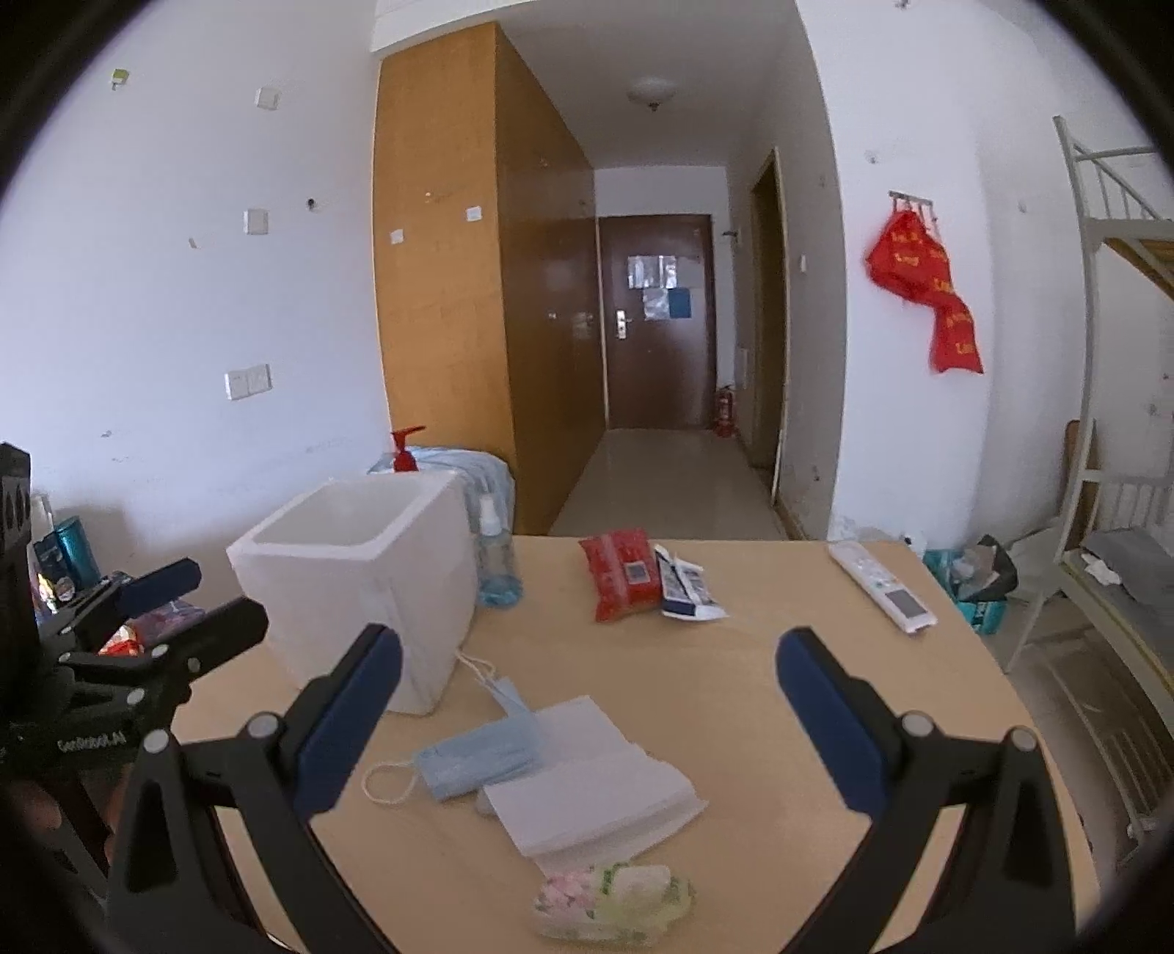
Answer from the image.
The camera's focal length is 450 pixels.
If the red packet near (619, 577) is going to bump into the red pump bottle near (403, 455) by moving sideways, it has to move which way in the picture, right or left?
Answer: Left.
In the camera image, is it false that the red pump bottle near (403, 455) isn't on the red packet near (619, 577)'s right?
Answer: No.
